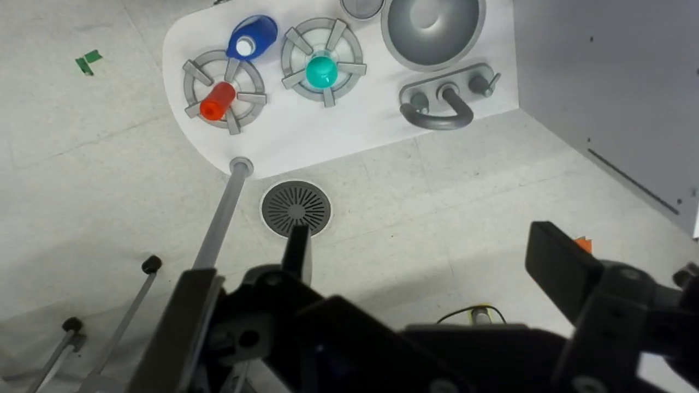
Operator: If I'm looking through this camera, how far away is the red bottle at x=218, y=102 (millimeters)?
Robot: 572 mm.
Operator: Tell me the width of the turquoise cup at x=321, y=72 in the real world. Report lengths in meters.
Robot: 0.047 m.
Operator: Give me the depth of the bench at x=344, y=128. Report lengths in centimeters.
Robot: 70.4 cm.
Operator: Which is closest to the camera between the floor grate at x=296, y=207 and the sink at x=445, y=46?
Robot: The sink.
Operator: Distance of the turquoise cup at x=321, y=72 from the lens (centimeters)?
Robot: 57.2 cm.
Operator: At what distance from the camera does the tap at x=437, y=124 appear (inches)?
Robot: 21.3 in.
